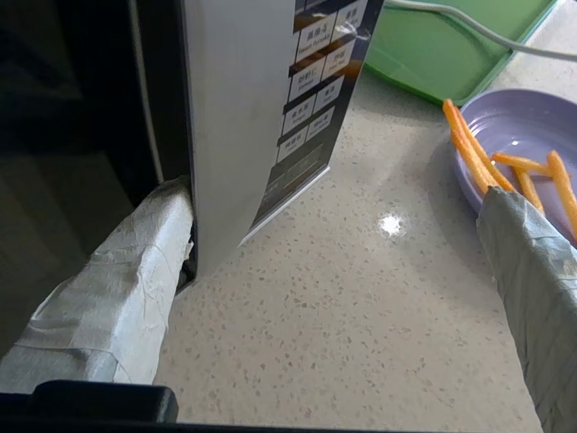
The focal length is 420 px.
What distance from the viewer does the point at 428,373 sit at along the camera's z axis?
22.9cm

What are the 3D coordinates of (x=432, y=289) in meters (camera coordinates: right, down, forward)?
(0.091, 0.046, 0.258)

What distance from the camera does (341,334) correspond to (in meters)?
0.23

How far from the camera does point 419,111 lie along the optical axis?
0.35m

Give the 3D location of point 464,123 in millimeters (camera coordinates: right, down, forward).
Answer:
(131, -70, 305)

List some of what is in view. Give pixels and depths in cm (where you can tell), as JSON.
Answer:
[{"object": "button panel", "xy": [312, 82]}, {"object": "green tray", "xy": [453, 36], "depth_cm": 42.4}, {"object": "white cable", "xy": [531, 49]}]

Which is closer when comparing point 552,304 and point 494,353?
point 552,304

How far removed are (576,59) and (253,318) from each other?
436 mm

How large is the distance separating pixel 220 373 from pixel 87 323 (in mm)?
153

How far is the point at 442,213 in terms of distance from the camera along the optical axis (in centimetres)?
29.4

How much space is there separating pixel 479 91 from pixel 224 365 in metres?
0.33

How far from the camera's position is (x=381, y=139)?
0.32m

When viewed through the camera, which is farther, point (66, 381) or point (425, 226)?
point (425, 226)

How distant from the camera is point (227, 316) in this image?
231mm

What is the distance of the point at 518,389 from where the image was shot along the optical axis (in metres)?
0.24

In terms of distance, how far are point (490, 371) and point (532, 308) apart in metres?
0.17

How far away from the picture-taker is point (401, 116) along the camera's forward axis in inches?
13.49

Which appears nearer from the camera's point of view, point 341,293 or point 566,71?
point 341,293
